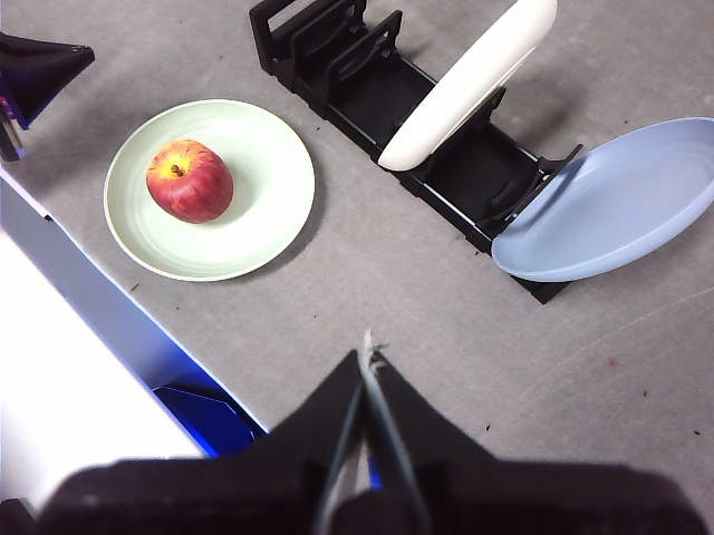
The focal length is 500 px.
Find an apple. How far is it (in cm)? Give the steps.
Location: (190, 181)
Edges: (167, 212), (213, 152)
Size in pixels = √((213 − 167)² + (212 − 152)²) = 76 px
Physical size ≈ 6.8 cm
Distance = focal length × physical size / size in pixels = 500 × 6.8 / 76 = 44.7 cm
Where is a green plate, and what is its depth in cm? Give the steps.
Location: (266, 156)
Edges: (105, 190), (314, 190)
Size in pixels = 314 − 105 = 209 px
Physical size ≈ 19.9 cm
Distance = focal length × physical size / size in pixels = 500 × 19.9 / 209 = 47.6 cm
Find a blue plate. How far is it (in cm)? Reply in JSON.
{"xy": [623, 200], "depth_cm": 43.2}
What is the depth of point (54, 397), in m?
0.436
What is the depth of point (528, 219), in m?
0.497
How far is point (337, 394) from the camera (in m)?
0.102
